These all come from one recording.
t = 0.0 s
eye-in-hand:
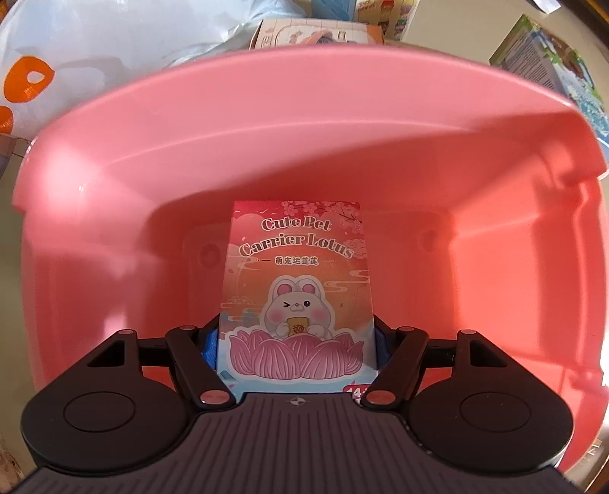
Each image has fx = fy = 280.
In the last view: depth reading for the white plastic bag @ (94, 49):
10.7 cm
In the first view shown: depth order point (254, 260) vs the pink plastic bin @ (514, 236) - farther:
the pink plastic bin @ (514, 236)
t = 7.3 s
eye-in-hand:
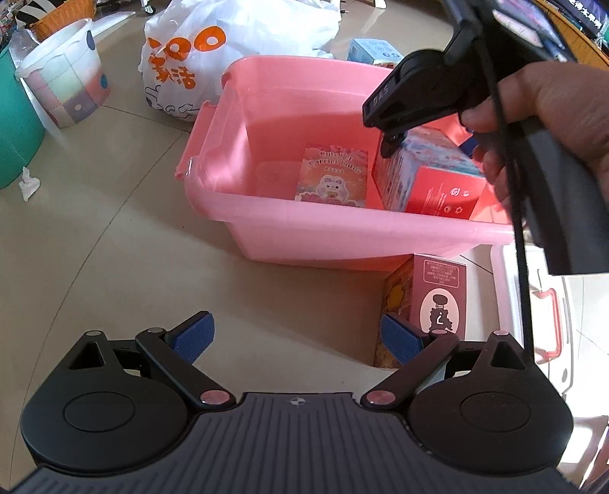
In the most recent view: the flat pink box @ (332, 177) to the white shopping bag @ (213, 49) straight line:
22.4 cm
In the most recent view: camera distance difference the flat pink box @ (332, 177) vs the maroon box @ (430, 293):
4.8 cm
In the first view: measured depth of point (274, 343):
10.8 cm
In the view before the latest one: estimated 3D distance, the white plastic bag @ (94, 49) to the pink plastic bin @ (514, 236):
28.8 cm
